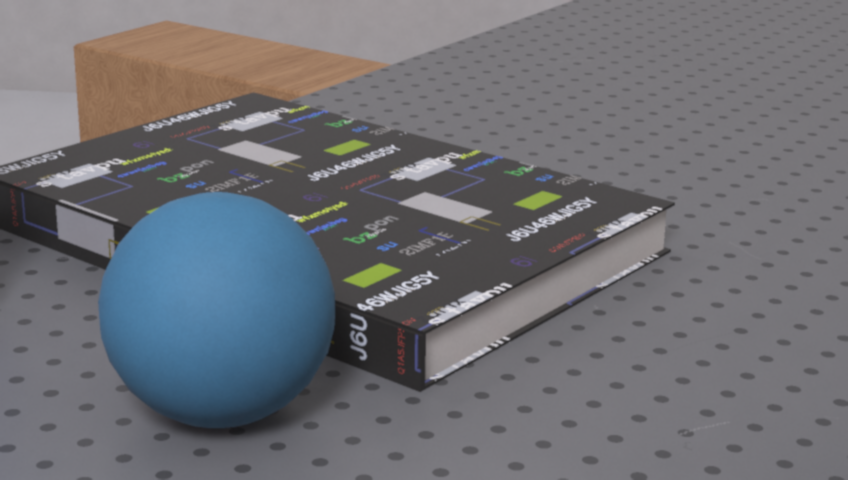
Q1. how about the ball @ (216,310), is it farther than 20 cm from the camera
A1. Yep

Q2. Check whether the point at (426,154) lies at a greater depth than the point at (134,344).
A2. Yep

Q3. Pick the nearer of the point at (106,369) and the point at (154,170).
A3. point at (106,369)

